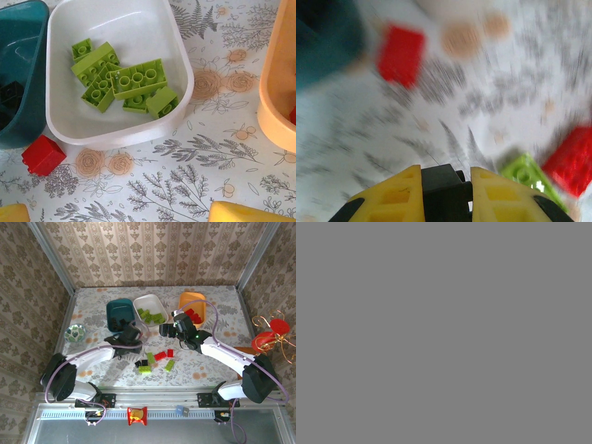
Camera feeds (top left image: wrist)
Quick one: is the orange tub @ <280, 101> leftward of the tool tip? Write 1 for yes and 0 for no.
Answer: 0
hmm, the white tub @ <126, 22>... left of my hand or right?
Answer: right
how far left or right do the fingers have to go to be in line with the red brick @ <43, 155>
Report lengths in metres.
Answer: left by 0.090 m
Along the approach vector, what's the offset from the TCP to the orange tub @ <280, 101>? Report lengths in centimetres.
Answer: approximately 15.5 cm
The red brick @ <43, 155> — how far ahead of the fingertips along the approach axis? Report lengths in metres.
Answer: approximately 0.166 m
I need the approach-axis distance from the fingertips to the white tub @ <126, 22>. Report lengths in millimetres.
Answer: approximately 324 mm
